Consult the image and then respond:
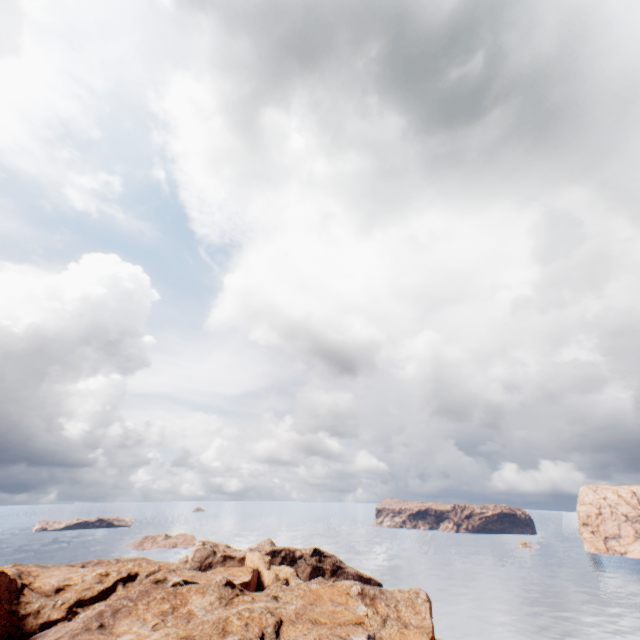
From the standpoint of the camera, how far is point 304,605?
148ft

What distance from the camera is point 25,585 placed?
50406 millimetres

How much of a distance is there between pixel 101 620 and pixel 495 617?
80.3 meters

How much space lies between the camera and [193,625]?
40.6 meters

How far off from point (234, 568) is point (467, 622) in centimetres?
5238

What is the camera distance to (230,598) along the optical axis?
49.7 m

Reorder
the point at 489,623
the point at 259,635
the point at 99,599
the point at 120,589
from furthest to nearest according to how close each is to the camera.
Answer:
the point at 489,623, the point at 120,589, the point at 99,599, the point at 259,635

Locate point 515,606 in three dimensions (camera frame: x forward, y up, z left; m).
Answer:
(79.12, -70.84, -48.34)

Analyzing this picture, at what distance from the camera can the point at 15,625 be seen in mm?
40750

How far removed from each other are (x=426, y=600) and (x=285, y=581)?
30356 millimetres

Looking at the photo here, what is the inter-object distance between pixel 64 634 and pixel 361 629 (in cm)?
3334

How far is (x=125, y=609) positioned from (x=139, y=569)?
26.1 m

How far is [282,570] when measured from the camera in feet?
252

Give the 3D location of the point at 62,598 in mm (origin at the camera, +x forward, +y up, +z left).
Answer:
(49250, -42863, 39631)

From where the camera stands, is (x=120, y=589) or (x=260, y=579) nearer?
(x=120, y=589)

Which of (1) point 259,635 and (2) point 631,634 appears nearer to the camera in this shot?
(1) point 259,635

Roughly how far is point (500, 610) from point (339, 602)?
189 feet

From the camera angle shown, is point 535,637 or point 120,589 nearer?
point 120,589

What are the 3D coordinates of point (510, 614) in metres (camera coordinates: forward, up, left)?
(74.19, -68.28, -44.16)

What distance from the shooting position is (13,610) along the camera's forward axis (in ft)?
141

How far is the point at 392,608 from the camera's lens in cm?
5919

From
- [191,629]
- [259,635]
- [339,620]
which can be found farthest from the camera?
[339,620]

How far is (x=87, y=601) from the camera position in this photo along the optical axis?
167 feet
